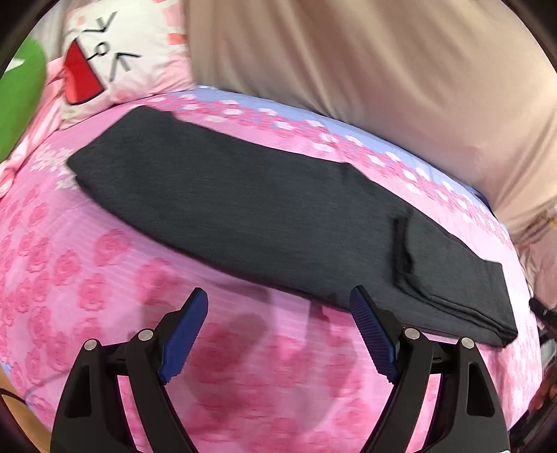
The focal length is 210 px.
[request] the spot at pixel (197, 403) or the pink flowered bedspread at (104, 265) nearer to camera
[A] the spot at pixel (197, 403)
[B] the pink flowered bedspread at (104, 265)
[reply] [A]
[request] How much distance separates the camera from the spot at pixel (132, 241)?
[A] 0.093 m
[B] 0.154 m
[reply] [B]
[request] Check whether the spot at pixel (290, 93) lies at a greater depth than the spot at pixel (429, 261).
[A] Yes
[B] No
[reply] [A]
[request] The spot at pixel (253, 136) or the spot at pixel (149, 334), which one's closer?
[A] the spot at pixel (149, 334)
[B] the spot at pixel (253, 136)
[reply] [A]
